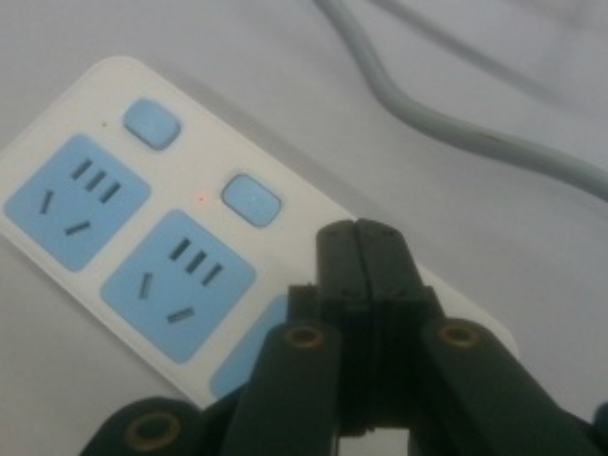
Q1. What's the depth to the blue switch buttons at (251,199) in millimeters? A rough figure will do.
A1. 146mm

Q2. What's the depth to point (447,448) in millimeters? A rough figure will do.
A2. 62mm

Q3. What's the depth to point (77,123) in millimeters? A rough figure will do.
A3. 154mm

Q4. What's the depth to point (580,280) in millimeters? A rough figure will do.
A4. 168mm

